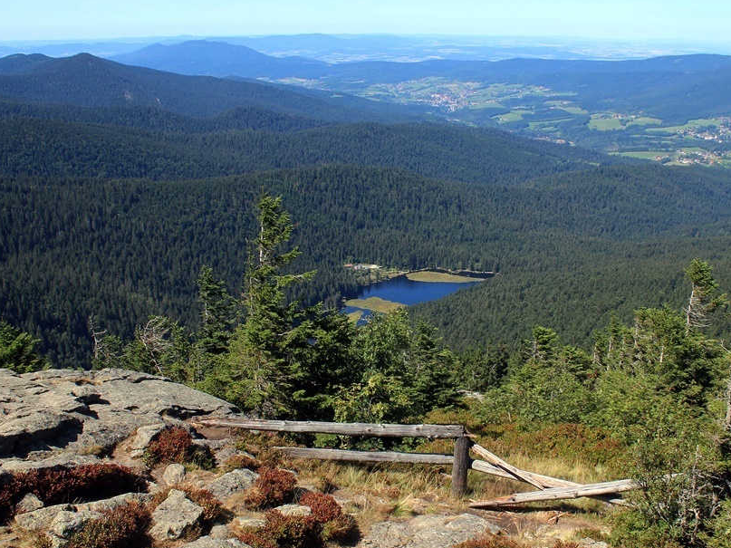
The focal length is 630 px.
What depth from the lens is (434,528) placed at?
12.6 meters

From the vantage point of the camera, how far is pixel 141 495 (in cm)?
1286

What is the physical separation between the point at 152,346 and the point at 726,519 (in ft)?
170

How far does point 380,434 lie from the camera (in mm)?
14639

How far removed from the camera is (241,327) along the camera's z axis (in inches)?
1063

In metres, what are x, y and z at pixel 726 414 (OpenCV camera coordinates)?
(7.69, 3.00, 12.84)

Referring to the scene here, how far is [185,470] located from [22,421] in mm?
4071

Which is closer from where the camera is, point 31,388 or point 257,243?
point 31,388

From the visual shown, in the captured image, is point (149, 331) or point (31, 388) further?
point (149, 331)

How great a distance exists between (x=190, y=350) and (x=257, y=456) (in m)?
51.5

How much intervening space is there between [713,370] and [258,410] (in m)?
23.9

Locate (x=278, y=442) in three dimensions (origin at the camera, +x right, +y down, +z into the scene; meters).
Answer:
(-2.36, 4.65, 17.30)

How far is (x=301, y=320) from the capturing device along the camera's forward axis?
2716cm

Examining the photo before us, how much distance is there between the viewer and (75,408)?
16.9 m

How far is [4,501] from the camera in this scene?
11.5 m

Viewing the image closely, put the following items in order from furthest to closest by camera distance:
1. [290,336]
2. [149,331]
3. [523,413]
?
[149,331]
[523,413]
[290,336]

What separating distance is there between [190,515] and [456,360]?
59644mm

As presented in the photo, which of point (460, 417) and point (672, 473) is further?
point (460, 417)

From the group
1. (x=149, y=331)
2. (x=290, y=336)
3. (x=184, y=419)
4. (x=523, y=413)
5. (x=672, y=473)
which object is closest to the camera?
(x=672, y=473)

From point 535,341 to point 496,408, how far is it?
2639 centimetres

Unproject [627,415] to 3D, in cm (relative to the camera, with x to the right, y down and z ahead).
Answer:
(1077, 584, 2505)

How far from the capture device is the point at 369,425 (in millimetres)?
14892

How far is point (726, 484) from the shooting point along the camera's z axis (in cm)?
1174
